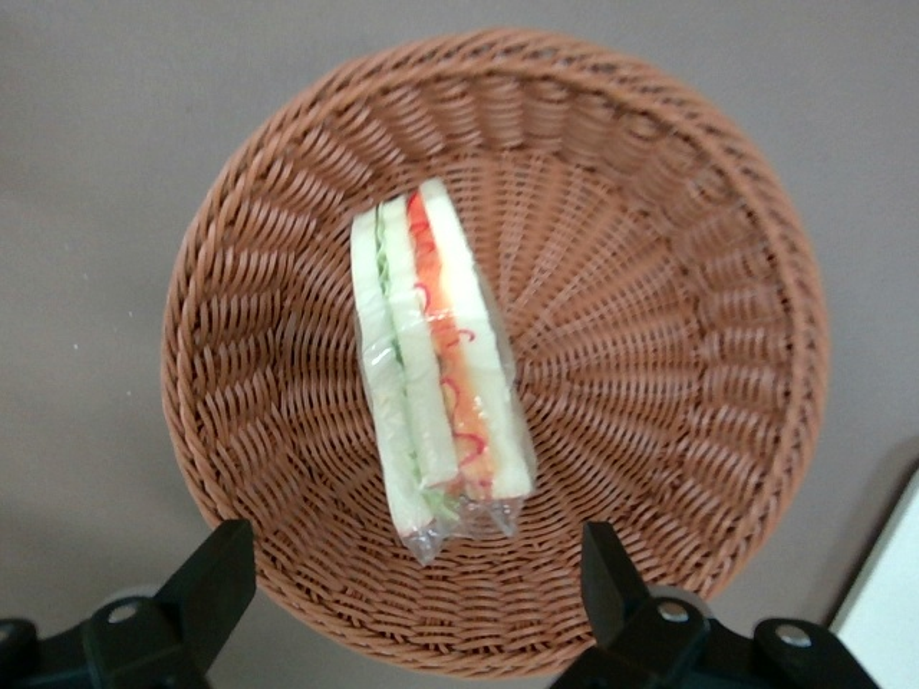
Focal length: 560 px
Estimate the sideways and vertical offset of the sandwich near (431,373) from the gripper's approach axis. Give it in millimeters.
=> 2 to the right and 40 up
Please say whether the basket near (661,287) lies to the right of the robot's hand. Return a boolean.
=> True
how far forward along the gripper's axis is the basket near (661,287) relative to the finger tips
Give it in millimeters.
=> 125
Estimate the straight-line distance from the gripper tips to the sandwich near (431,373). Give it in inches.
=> 2.0
